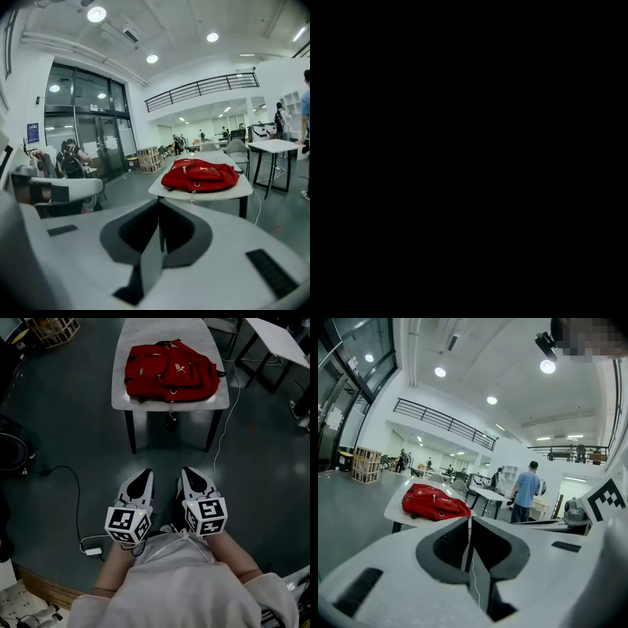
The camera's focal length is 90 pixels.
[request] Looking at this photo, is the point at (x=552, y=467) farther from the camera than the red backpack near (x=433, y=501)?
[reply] Yes.
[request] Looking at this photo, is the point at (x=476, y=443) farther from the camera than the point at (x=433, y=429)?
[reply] Yes.
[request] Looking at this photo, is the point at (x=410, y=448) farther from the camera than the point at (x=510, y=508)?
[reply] Yes.
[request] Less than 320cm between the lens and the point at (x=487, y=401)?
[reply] No.
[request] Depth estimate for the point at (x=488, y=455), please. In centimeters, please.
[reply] 551cm.
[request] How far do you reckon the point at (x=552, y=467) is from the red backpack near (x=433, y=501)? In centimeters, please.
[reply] 393cm.
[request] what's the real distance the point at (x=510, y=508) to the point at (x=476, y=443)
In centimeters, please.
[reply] 384cm.
